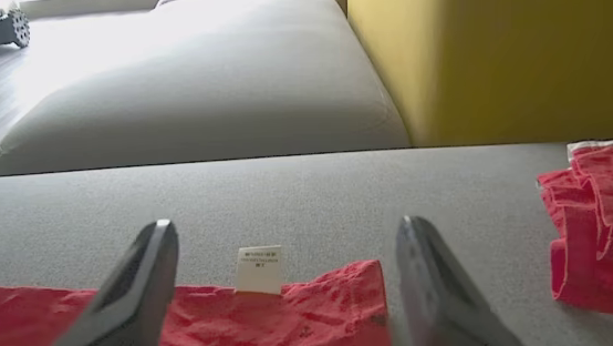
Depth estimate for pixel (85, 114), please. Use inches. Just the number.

28.4

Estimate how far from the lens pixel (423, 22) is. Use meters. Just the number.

0.659

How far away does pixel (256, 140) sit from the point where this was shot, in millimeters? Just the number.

692

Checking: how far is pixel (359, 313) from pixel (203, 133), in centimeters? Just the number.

45.4

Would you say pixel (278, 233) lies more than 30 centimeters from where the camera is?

yes

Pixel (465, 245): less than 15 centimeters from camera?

no

